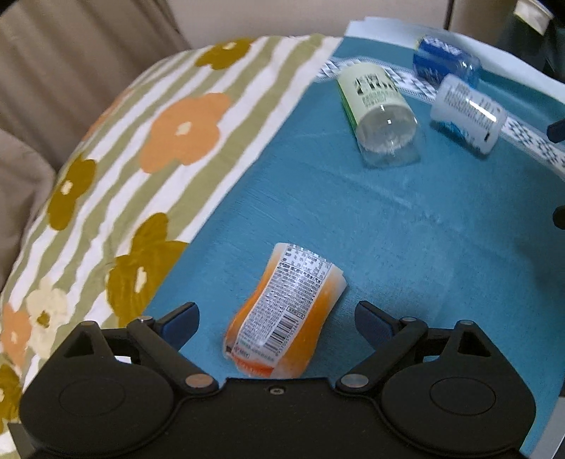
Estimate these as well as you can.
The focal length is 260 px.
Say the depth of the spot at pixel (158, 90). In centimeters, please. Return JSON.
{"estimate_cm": 73.9}

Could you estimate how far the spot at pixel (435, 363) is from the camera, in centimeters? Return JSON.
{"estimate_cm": 6.1}

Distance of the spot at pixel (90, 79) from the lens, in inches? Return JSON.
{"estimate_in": 29.8}

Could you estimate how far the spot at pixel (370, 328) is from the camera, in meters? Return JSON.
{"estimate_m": 0.120}

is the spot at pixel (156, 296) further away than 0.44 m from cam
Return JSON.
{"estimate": false}

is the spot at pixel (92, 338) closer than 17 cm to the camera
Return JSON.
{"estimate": true}

